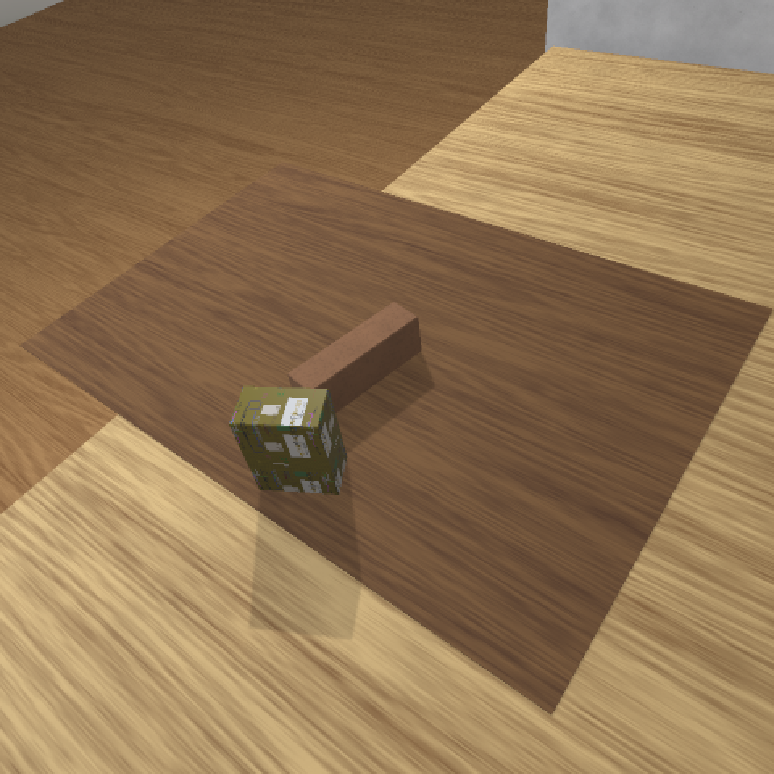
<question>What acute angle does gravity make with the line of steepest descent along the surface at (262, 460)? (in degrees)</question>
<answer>0</answer>
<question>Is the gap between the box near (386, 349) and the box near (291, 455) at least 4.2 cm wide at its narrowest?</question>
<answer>Nope.</answer>
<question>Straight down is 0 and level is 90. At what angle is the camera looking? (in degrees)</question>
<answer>43</answer>
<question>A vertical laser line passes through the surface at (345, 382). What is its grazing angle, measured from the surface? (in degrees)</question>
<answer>0</answer>
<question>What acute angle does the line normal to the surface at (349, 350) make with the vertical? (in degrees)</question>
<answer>1</answer>
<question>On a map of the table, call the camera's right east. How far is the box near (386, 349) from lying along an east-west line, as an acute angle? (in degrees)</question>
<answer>42</answer>
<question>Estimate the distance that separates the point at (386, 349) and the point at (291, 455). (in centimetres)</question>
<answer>13.1</answer>
